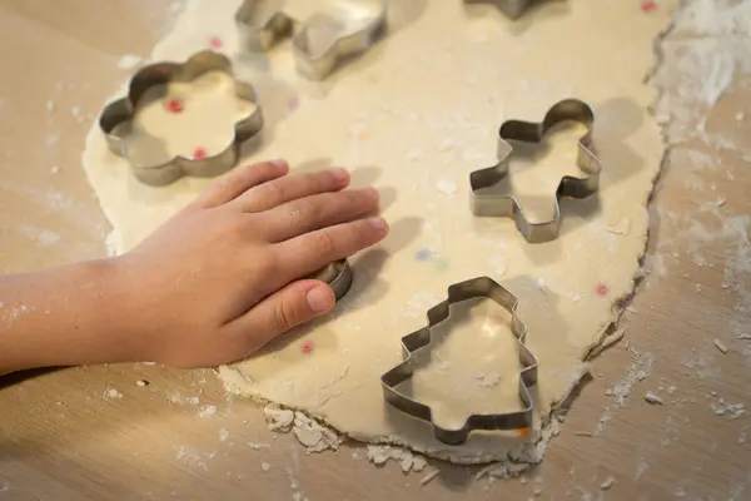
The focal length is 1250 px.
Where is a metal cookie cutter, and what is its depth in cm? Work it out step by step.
Pixel: (426, 345)
Endpoints: (436, 437), (496, 282)
Apparent size = √((496 - 436)² + (437 - 282)²) = 166 px
Physical size ≈ 7.8 cm
Depth = focal length × physical size / apparent size = 1250 × 7.8 / 166 = 58.7 cm
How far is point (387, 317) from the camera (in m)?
0.61
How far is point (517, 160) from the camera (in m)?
0.66
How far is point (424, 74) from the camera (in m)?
0.70
